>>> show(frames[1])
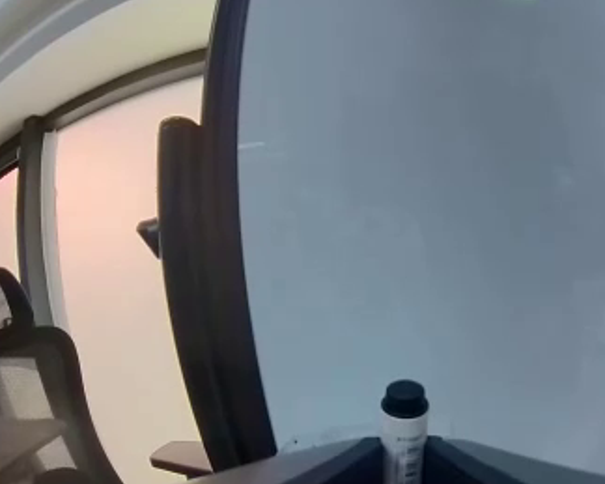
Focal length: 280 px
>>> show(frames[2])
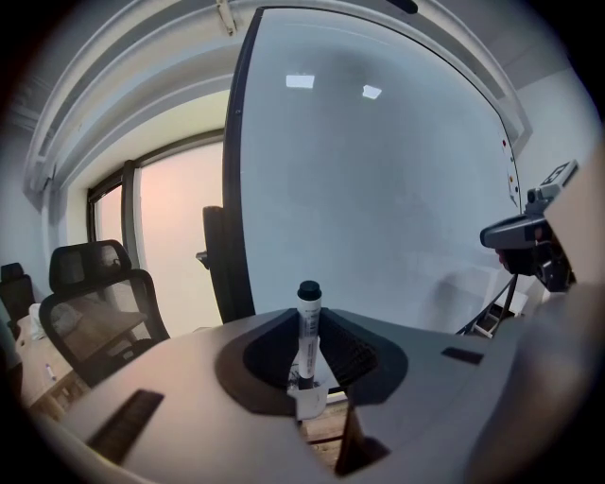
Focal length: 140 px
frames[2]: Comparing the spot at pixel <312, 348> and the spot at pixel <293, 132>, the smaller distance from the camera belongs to the spot at pixel <312, 348>.
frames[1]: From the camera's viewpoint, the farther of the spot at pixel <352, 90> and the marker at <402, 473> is the spot at pixel <352, 90>.
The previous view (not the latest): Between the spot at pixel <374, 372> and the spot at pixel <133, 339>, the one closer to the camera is the spot at pixel <374, 372>.
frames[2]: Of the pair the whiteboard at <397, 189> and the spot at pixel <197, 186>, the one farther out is the spot at pixel <197, 186>.
